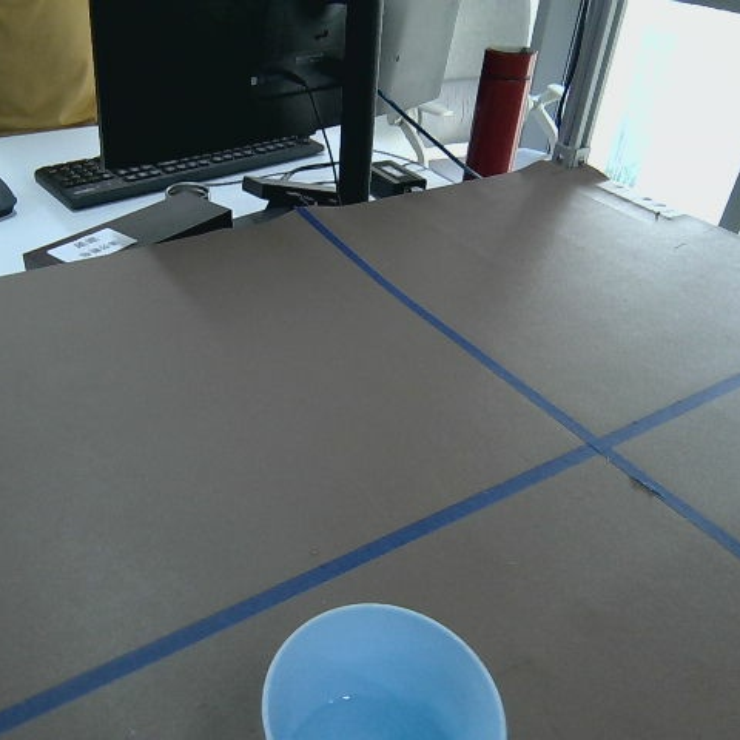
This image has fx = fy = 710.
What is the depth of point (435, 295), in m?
0.623
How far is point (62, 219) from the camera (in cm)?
93.7
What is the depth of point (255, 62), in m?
0.763
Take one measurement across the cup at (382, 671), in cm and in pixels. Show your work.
Actual size ≈ 7.4 cm
Edge pixels: (269, 671), (487, 671)
Size in pixels = 487 - 269 = 218 px
